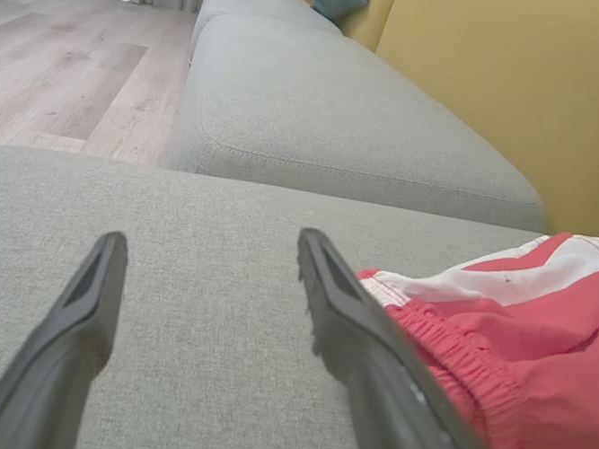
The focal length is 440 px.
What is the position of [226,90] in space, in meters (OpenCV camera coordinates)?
(-0.121, -0.226, 0.721)

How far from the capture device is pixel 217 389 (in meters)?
0.22

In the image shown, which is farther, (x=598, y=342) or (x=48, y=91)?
(x=48, y=91)

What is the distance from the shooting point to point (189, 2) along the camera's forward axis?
328.9 cm

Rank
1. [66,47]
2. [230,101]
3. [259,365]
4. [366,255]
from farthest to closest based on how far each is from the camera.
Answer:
[66,47] → [230,101] → [366,255] → [259,365]

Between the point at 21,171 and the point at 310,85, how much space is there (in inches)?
21.65

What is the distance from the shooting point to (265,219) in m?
0.37

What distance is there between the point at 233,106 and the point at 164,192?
326 mm

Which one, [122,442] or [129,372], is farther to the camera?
[129,372]

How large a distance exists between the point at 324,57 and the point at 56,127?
2.552 ft

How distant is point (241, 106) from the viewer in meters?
0.66

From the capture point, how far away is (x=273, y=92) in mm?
720

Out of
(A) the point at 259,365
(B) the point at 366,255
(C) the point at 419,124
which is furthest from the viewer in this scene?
(C) the point at 419,124

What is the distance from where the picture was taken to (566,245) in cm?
42.0

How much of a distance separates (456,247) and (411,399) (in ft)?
1.22

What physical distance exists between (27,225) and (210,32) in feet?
3.58

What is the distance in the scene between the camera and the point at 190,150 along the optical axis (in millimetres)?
606

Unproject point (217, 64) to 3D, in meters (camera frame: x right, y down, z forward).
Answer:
(-0.165, -0.328, 0.872)

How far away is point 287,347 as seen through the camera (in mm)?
255

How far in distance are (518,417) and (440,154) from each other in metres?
0.55

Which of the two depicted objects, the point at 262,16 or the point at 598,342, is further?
the point at 262,16

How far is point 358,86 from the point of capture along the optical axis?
872 mm

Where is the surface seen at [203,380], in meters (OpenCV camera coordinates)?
(-0.048, 0.079, 0.220)
